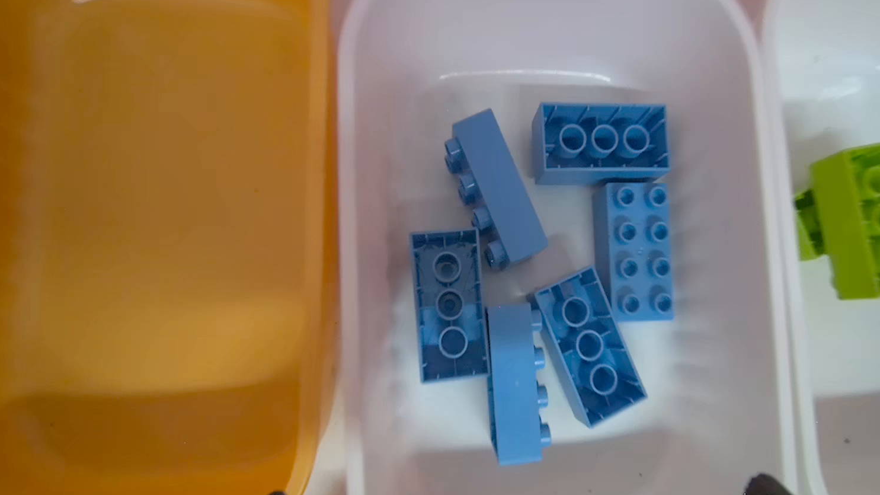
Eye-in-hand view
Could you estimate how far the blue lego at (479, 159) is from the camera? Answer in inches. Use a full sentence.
In this image, the depth of the blue lego at (479, 159) is roughly 6.9 inches.
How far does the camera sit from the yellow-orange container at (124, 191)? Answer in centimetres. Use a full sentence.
The yellow-orange container at (124, 191) is at a depth of 19.0 centimetres.
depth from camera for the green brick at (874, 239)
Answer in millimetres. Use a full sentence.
The depth of the green brick at (874, 239) is 183 millimetres.
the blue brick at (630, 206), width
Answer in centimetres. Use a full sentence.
The physical width of the blue brick at (630, 206) comes out to 3.5 centimetres.
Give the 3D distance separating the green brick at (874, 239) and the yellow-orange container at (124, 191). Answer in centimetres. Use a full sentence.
The distance separating the green brick at (874, 239) and the yellow-orange container at (124, 191) is roughly 35.2 centimetres.
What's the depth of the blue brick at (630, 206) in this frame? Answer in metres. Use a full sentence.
The distance between the lens and the blue brick at (630, 206) is 0.194 metres.
